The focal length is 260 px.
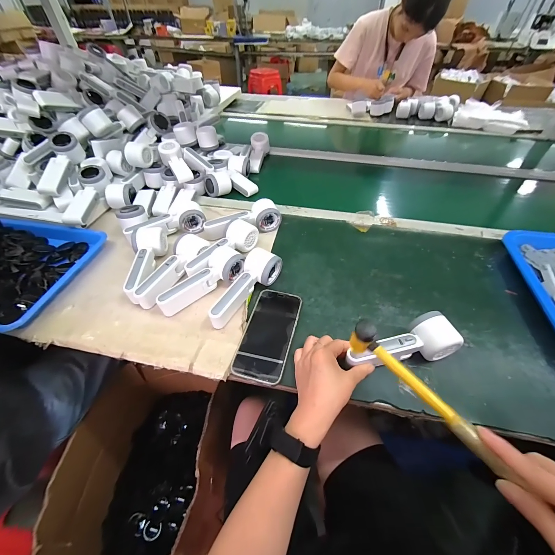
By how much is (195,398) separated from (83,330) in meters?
0.595

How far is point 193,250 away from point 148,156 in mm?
367

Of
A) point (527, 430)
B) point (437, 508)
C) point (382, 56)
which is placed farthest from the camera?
point (382, 56)

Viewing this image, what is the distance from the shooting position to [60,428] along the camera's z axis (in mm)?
513

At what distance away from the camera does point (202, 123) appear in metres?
0.819

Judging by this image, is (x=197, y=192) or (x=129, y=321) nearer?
(x=129, y=321)

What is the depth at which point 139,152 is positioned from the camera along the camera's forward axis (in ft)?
2.212

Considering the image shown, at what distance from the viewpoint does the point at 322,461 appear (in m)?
0.485

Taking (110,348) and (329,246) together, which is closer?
(110,348)

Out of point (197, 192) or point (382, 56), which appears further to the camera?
point (382, 56)

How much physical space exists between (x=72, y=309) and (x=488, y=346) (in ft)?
2.289

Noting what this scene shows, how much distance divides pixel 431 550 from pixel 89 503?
72.9 centimetres

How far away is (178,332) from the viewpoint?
0.435 metres

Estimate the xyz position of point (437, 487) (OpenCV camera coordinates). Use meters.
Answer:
(0.514, 0.675, 0.845)

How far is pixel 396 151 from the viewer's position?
59.24 inches

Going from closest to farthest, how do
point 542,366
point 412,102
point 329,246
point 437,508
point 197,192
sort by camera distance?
point 542,366 < point 329,246 < point 197,192 < point 437,508 < point 412,102

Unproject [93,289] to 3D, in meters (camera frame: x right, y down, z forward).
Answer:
(-0.344, 0.022, 0.492)

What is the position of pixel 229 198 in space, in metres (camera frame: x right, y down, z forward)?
(-0.131, -0.214, 0.712)

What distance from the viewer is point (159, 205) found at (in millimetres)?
661

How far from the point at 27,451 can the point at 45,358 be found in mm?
165

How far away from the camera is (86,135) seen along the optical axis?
68.0 centimetres

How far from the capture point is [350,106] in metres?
1.204

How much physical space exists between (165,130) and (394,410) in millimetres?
927
